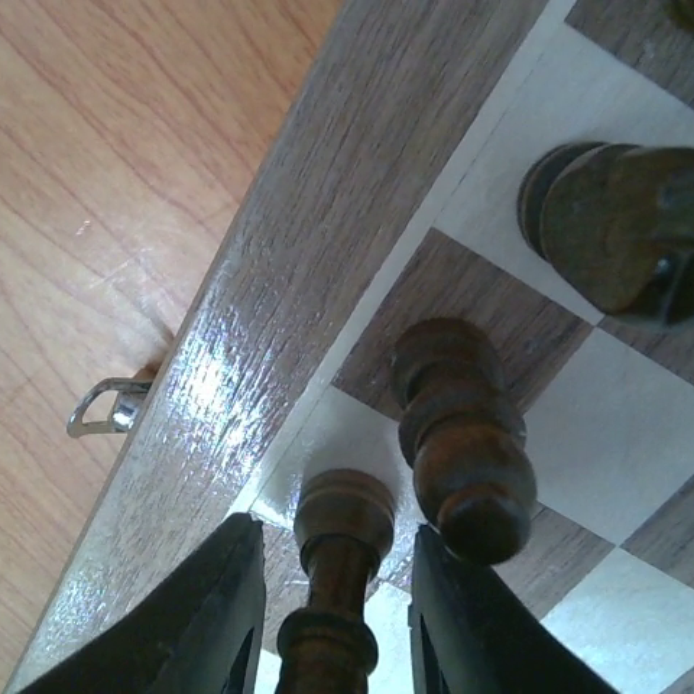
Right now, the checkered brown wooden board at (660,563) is 5.7 centimeters from the gripper tips.
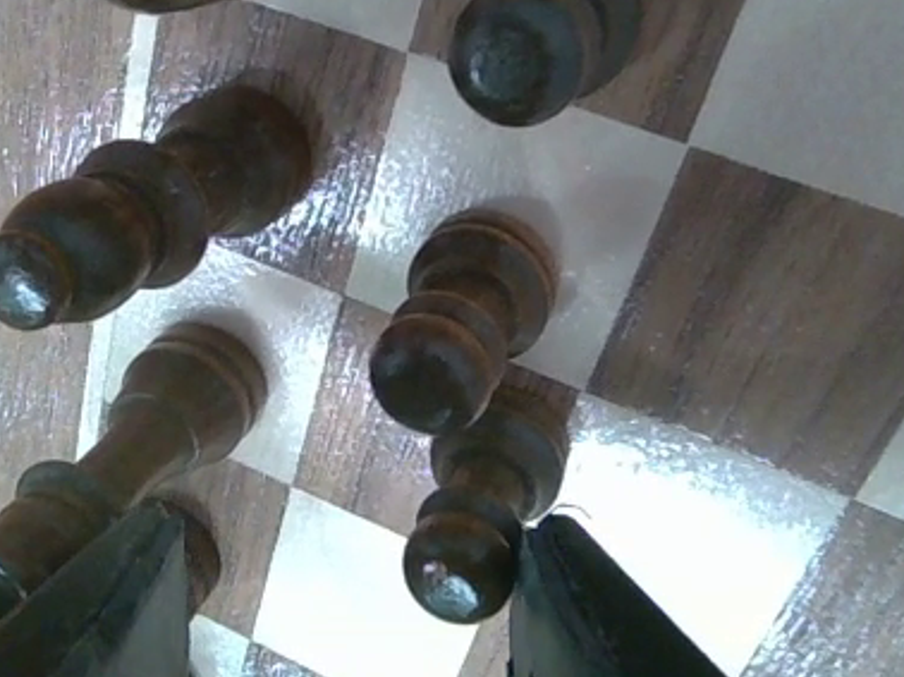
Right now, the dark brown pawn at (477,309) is 3.0 centimeters from the gripper tips.
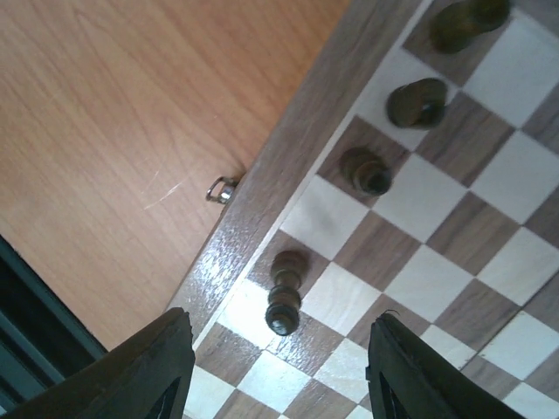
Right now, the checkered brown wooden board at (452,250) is 10.0 centimeters from the gripper tips.
